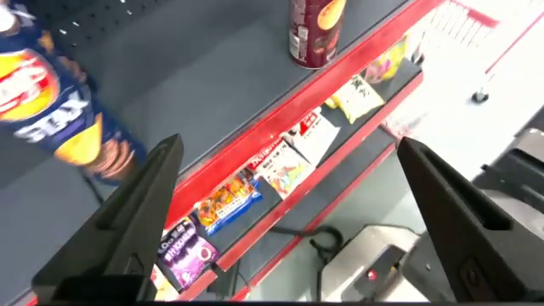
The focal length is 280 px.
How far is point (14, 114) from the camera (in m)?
0.197
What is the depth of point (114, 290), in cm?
6.3
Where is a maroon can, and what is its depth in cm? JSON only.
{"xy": [316, 14], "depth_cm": 31.8}
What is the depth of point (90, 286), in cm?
6.3
